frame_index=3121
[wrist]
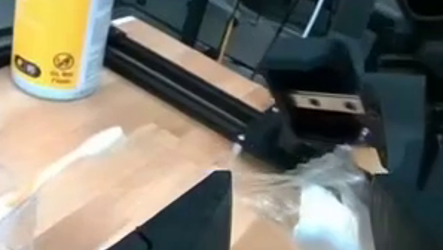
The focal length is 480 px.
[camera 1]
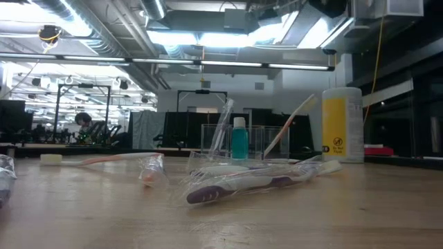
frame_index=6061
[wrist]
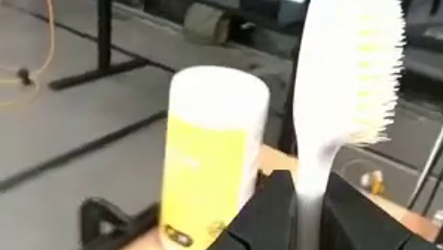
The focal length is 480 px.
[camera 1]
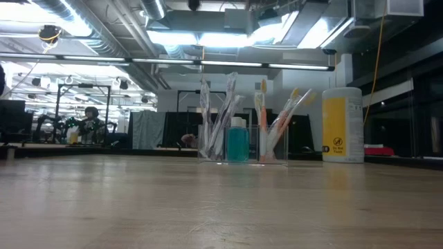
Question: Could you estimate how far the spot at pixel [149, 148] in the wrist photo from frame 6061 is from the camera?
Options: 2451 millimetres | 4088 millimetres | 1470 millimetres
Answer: 2451 millimetres

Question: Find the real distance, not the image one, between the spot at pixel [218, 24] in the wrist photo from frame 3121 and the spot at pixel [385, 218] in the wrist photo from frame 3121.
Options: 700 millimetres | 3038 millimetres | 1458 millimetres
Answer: 3038 millimetres

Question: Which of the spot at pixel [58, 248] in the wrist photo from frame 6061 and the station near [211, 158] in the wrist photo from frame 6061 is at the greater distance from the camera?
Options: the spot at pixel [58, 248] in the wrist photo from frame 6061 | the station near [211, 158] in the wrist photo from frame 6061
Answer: the spot at pixel [58, 248] in the wrist photo from frame 6061

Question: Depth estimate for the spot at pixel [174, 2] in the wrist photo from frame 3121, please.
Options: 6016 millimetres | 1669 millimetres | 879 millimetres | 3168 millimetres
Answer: 3168 millimetres

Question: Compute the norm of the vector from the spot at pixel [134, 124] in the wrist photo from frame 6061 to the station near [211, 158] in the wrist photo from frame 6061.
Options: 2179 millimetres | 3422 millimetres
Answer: 2179 millimetres

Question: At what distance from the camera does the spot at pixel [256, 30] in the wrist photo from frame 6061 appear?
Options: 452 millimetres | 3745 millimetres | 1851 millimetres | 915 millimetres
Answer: 3745 millimetres

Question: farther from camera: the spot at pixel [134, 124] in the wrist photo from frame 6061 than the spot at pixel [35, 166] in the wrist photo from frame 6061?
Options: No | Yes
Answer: Yes

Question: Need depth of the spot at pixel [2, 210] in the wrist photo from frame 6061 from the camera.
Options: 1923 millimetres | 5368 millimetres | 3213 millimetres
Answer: 1923 millimetres

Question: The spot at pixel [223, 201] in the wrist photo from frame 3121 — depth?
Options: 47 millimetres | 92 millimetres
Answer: 92 millimetres

